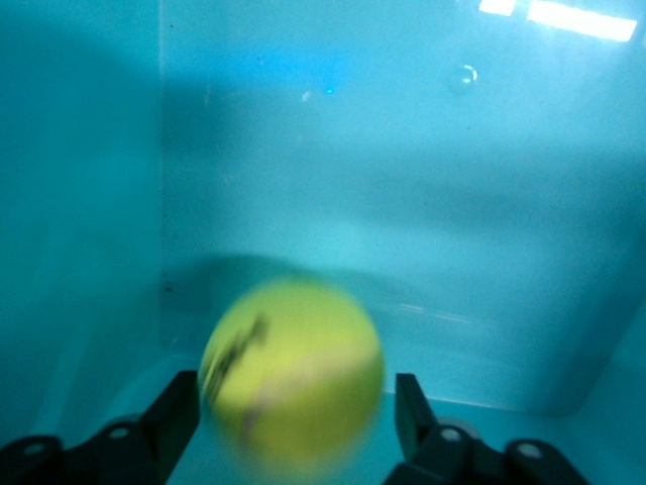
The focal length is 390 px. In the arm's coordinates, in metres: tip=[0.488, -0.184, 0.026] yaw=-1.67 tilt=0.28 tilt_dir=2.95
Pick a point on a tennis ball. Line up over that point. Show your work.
Tennis ball: pixel (293, 369)
Spot straight below the gripper: (299, 386)
Error right in the image: about -0.001 m
Error up in the image: about 0.026 m
Image right, in the arm's axes = (cos(yaw), sin(yaw)) = (cos(-1.67), sin(-1.67)) = (-0.099, -0.995)
Image up, in the arm's axes = (-sin(yaw), cos(yaw)) = (0.995, -0.099)
Move = error right * image right + error up * image up = -0.001 * (-0.099, -0.995) + 0.026 * (0.995, -0.099) = (0.026, -0.002) m
Target = tip + move = (0.488, -0.184) + (0.026, -0.002) = (0.514, -0.186) m
Length of the move = sqrt(0.026^2 + (-0.002)^2) = 0.026 m
Already lined up (within 0.02 m)? 0.026 >= 0.02, so no
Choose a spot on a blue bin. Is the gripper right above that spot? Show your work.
Blue bin: pixel (438, 157)
Spot straight below the gripper: (299, 386)
Error right in the image: about 0.055 m
Error up in the image: about 0.090 m
Image right, in the arm's axes = (cos(yaw), sin(yaw)) = (cos(-1.67), sin(-1.67)) = (-0.099, -0.995)
Image up, in the arm's axes = (-sin(yaw), cos(yaw)) = (0.995, -0.099)
Move = error right * image right + error up * image up = 0.055 * (-0.099, -0.995) + 0.090 * (0.995, -0.099) = (0.084, -0.064) m
Target = tip + move = (0.488, -0.184) + (0.084, -0.064) = (0.572, -0.248) m
Length of the move = sqrt(0.084^2 + (-0.064)^2) = 0.106 m
Lined up (within 0.02 m)? 0.106 >= 0.02, so no
